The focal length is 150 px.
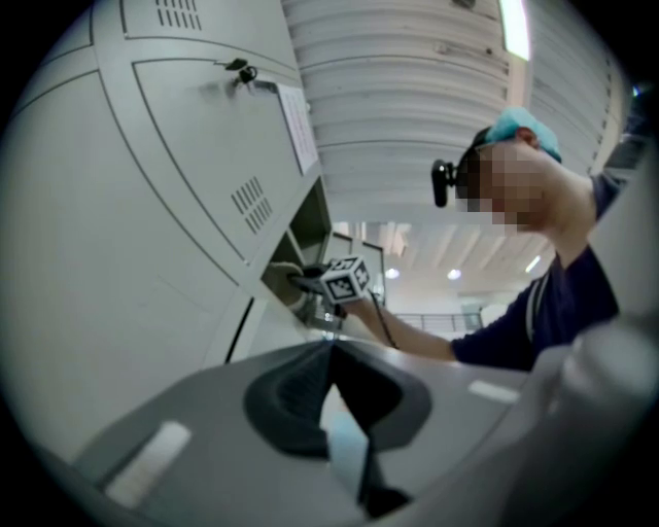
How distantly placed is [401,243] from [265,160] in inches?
203.44

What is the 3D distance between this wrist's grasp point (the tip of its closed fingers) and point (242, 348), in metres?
0.14

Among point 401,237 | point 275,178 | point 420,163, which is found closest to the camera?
point 275,178

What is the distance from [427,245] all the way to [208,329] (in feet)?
18.19

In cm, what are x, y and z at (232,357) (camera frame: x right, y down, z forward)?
(-12.2, 11.5, 15.5)

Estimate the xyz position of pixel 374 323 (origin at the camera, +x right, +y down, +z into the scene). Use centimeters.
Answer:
(9.7, 13.5, 33.0)

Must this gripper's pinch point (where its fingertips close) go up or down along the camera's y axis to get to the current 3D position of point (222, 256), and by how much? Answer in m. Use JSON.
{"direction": "up", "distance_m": 0.062}

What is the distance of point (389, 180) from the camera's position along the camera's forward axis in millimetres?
1450

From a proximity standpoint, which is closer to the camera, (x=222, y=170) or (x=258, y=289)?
(x=222, y=170)

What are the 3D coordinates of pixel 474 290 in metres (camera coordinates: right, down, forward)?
(5.956, 1.115, 5.069)

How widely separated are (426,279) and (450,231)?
7.346ft

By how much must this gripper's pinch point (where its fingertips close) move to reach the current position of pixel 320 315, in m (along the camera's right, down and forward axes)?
(-0.039, 0.102, 0.342)

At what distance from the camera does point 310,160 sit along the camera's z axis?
38.6cm

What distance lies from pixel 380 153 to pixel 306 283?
4.966 feet

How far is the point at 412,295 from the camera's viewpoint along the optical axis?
580.6 centimetres

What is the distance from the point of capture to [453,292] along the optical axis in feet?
17.65

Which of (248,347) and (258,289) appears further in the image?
(258,289)

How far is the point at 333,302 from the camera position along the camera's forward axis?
32.6 cm

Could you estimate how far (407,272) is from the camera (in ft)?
18.77

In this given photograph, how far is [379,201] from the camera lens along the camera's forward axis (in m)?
1.44

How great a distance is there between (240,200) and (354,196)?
5.170 ft

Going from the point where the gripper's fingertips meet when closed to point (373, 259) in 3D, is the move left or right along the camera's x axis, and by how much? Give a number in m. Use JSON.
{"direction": "right", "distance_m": 0.169}

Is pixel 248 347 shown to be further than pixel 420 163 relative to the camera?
No

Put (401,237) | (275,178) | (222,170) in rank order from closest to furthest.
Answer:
(222,170)
(275,178)
(401,237)

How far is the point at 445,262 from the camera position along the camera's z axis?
16.201 ft

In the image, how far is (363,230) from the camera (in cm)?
465.5

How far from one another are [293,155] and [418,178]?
5.190ft
